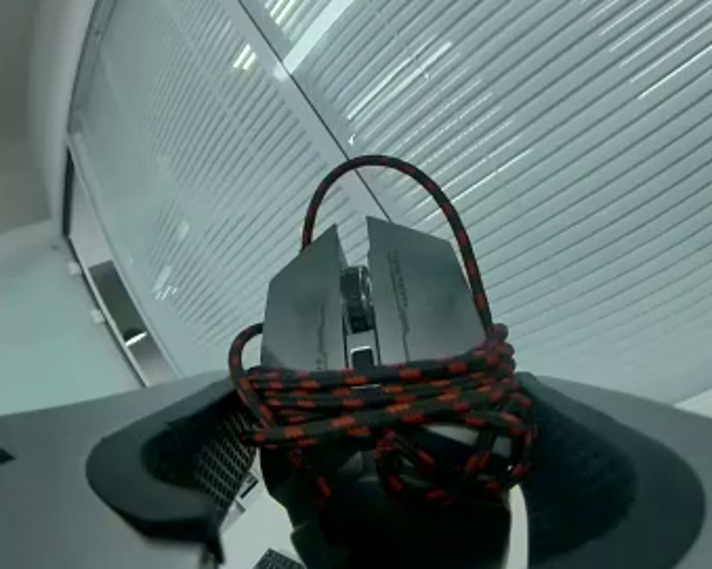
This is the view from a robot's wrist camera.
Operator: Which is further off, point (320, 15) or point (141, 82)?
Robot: Point (141, 82).
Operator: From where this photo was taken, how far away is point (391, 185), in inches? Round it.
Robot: 19 inches.
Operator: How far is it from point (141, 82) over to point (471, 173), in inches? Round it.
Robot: 38 inches.
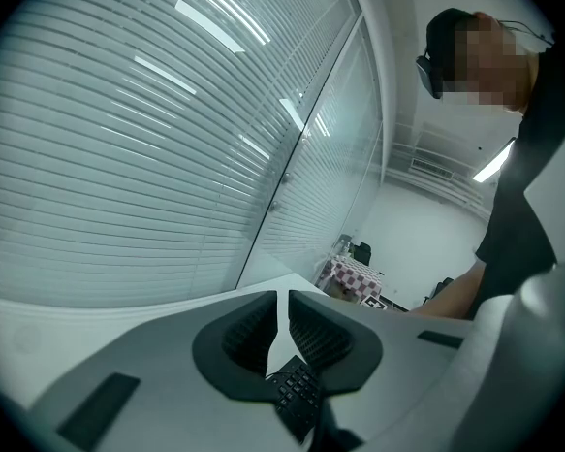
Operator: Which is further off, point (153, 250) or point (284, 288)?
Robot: Point (284, 288).
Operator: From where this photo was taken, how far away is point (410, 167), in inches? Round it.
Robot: 106 inches.
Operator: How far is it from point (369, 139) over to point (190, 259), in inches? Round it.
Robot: 67 inches.
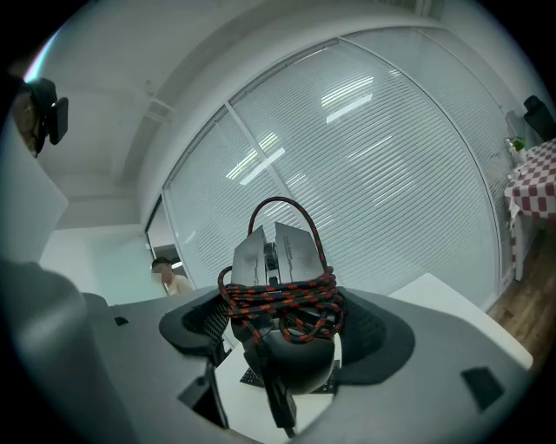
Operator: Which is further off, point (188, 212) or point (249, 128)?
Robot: Point (188, 212).
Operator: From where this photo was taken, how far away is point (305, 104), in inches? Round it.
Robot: 27 inches.
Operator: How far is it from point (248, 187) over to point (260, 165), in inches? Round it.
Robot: 7 inches.
